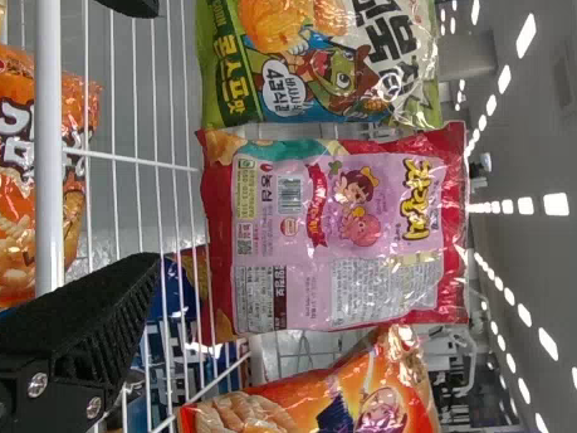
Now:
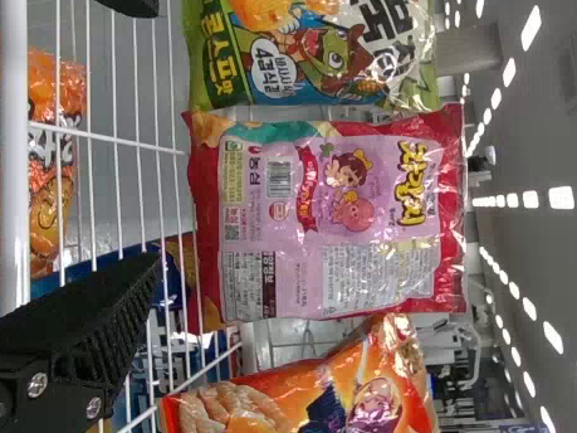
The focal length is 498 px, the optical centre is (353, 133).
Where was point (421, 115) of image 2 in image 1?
[425, 133]
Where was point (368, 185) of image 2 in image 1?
[375, 201]
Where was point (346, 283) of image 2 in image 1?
[353, 296]
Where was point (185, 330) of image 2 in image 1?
[199, 341]
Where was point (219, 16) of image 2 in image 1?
[232, 39]
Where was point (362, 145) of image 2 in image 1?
[369, 163]
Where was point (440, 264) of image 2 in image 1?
[443, 277]
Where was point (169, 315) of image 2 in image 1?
[184, 327]
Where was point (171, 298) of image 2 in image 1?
[184, 311]
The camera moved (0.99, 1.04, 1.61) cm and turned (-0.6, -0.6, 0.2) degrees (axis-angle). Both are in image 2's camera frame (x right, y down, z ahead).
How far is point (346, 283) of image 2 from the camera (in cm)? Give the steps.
Match in image 1: (353, 296)
Lens distortion: small
With the camera's turn undone = (353, 296) rotated by (0.6, 0.6, -0.2) degrees = (359, 290)
Shift in x = 359 - 346 = 13 px
Pixels from centre = 359 - 353 = 6 px
Depth = (focal length · move right - pixels from centre · move ahead) / shift = (498 · 0.99 - 6 · 1.61) / 13 = (493.02 - 9.66) / 13 = 483.36 / 13 = 37.2 cm
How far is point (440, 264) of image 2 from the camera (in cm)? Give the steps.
Match in image 1: (443, 277)
Lens distortion: small
With the camera's turn undone = (443, 277) rotated by (0.6, 0.6, -0.2) degrees = (449, 271)
Shift in x = 449 - 440 = 9 px, too small to triangulate
Estimated depth ≈ 41.5 cm
